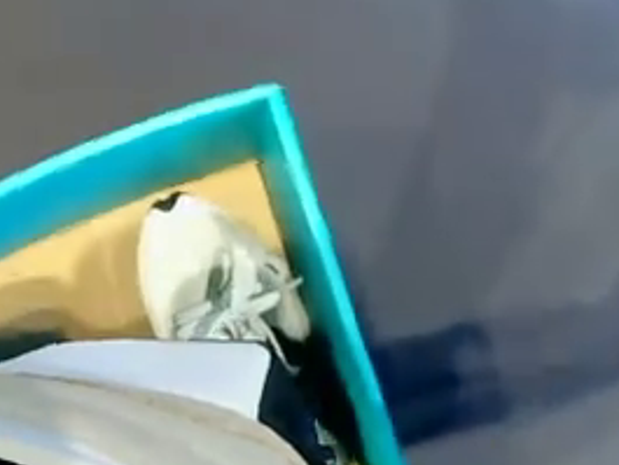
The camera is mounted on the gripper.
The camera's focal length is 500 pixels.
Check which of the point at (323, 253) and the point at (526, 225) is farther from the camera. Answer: The point at (526, 225)
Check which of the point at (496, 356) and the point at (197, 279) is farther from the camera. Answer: The point at (496, 356)
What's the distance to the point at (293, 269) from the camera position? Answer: Approximately 38.5 cm
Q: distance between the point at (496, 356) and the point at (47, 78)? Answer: Approximately 49.4 cm
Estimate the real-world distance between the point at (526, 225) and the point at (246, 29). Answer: Approximately 32.2 cm
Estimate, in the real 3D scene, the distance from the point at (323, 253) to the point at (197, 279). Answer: Approximately 10.0 cm
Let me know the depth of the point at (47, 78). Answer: Approximately 40.1 cm
